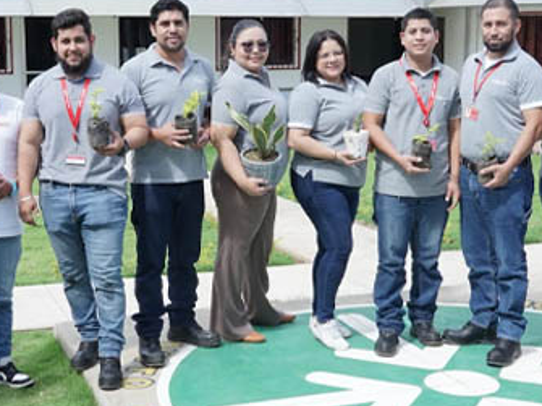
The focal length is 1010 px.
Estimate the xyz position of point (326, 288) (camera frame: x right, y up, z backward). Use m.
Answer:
(0.31, -0.49, -5.72)

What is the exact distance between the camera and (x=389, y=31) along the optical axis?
20.4 meters

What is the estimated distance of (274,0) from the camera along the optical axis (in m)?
16.6

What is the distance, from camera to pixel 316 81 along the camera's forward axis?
5456mm

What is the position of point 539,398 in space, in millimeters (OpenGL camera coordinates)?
(1308, -953, -4885)

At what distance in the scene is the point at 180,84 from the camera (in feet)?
17.2

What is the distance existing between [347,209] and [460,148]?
0.70m

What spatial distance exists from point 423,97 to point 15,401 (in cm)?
260

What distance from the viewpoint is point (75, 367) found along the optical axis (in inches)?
214

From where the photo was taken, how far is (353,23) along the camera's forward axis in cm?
2006

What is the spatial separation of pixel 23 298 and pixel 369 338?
2639mm

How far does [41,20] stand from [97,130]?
12.9 m

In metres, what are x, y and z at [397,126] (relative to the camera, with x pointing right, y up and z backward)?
(0.68, 0.41, -5.38)

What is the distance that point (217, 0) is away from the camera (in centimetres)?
1630

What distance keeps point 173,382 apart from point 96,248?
2.61 feet

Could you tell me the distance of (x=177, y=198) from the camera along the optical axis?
539cm

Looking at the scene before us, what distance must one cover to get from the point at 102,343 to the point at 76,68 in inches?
54.8

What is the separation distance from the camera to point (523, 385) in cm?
507
